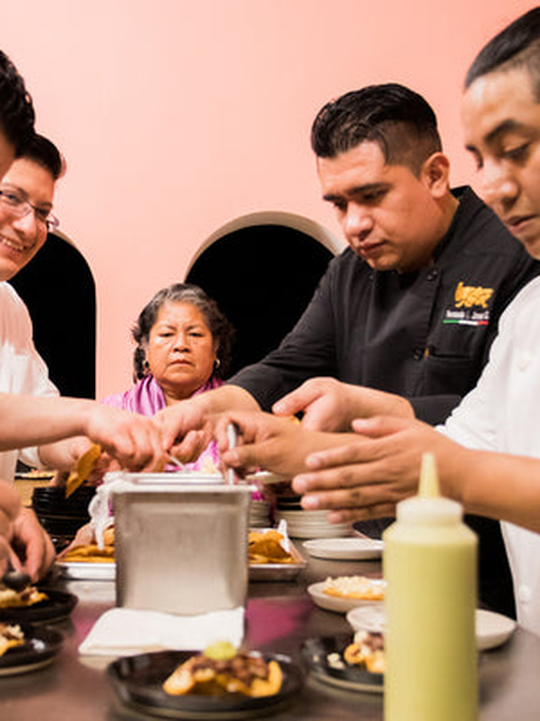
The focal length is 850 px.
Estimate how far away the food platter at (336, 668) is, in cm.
99.4
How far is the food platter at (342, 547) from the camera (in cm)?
188.6
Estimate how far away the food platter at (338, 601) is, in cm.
136.0
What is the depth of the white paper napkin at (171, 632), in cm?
118.8
